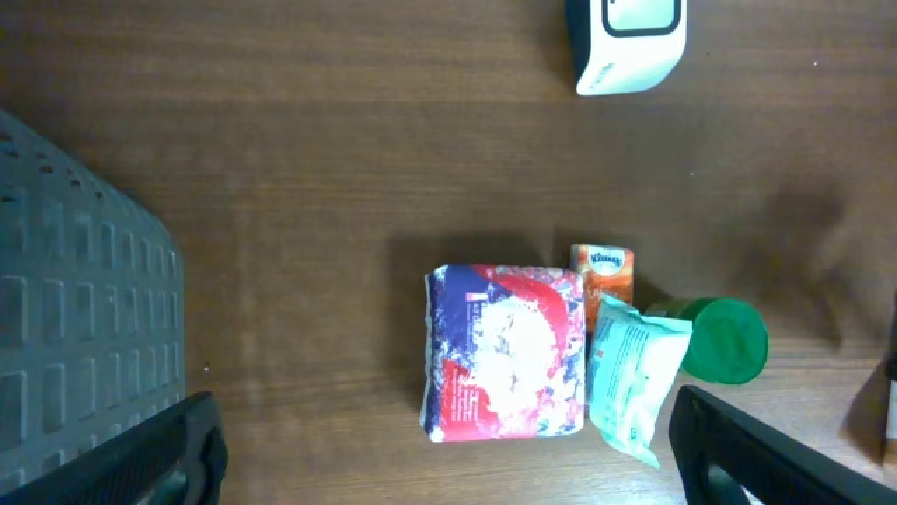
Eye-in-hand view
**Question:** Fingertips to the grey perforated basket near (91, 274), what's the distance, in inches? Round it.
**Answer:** Around 10 inches.

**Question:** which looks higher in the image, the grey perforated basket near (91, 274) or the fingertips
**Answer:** The grey perforated basket near (91, 274).

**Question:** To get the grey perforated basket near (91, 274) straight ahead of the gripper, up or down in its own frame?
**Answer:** Down.

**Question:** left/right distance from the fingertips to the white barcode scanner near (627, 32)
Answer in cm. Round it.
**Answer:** 15 centimetres right.

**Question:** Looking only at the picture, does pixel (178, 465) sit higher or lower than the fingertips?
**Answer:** Lower.

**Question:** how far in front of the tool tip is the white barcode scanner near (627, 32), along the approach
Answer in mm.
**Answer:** Around 361 millimetres.

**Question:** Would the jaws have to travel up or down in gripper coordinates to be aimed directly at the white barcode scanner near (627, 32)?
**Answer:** Up.

